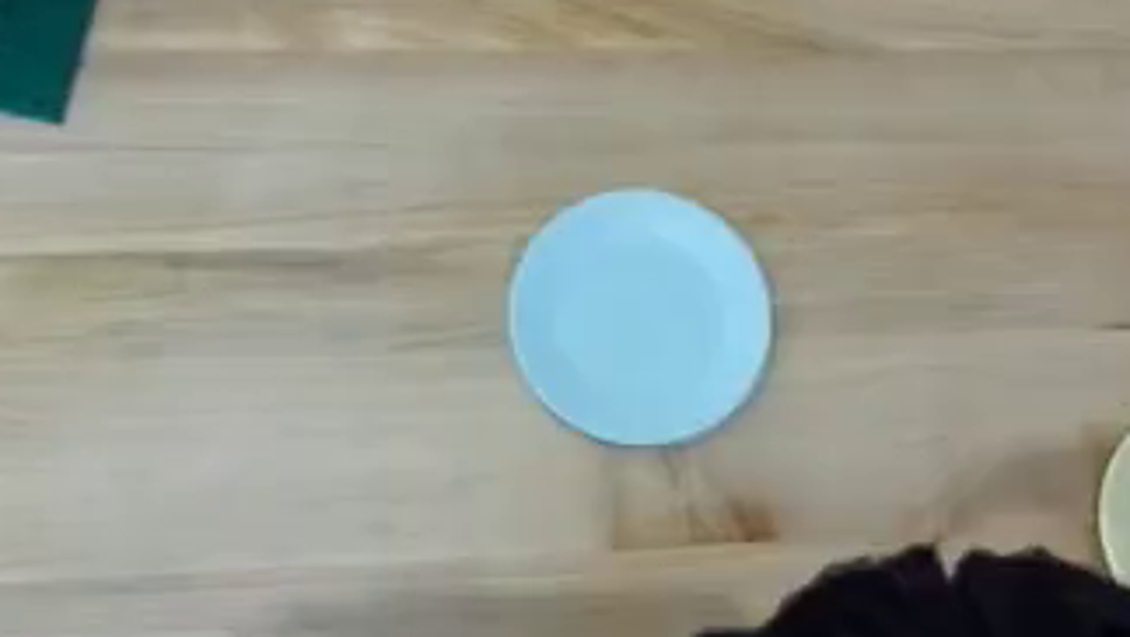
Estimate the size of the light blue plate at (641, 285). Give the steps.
Physical span: about 11.5 cm
Opposite edges: (509, 318), (771, 318)
Span in pixels = 771 - 509 = 262 px
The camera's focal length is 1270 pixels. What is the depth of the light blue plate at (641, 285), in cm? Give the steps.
Distance from the camera = focal length * physical span / span in pixels = 1270 * 11.5 / 262 = 55.7 cm
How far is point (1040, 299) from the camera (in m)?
0.588
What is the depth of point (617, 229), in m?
0.562
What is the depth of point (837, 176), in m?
0.585
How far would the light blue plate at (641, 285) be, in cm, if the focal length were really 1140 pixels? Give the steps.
Distance from the camera = focal length * physical span / span in pixels = 1140 * 11.5 / 262 = 50.0 cm
